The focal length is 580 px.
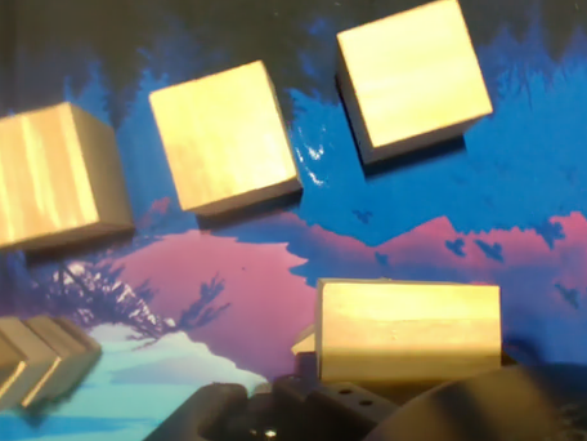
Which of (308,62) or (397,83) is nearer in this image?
(397,83)

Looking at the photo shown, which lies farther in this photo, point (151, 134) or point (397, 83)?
point (151, 134)

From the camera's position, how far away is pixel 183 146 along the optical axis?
0.935ft

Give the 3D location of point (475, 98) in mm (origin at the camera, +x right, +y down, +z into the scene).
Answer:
(88, -59, 282)

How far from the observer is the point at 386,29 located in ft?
0.933

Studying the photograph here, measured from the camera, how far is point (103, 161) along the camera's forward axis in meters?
0.313

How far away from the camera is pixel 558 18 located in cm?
33.9

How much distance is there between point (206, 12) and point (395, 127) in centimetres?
14.3

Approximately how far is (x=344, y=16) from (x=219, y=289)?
176 millimetres

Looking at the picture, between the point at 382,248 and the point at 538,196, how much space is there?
0.095 meters

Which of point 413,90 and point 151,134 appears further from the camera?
point 151,134

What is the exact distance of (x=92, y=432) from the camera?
0.334 m

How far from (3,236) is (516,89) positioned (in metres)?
0.287

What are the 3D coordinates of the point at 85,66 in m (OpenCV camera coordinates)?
(-0.122, -0.090, 0.347)

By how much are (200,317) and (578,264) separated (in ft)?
0.720

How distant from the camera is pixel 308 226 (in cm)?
33.8

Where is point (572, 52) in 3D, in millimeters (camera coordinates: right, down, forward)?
(162, -98, 338)

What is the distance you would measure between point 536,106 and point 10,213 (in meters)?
0.289

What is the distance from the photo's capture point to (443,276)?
334 mm

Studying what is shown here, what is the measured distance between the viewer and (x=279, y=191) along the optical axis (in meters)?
0.317

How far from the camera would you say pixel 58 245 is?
1.117 ft
